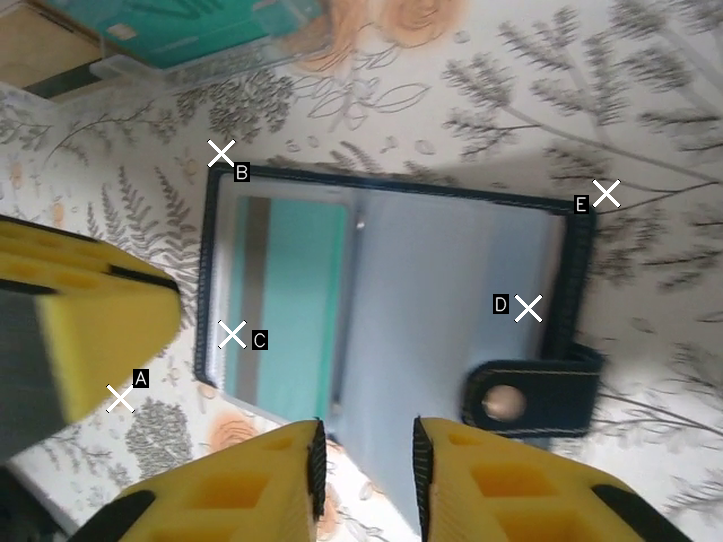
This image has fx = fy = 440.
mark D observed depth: 13 cm
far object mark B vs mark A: Mark A
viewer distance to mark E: 13 cm
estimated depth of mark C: 19 cm
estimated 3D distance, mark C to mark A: 11 cm
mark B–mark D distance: 15 cm
